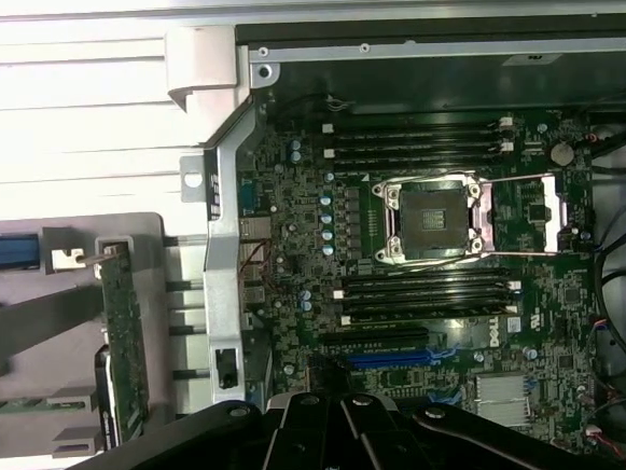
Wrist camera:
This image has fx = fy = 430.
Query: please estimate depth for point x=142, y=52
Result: Approximately 36.5cm.
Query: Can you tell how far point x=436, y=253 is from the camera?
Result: Point x=436, y=253 sits about 36.1cm away.
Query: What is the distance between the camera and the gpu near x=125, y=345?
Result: The depth is 31.3cm.
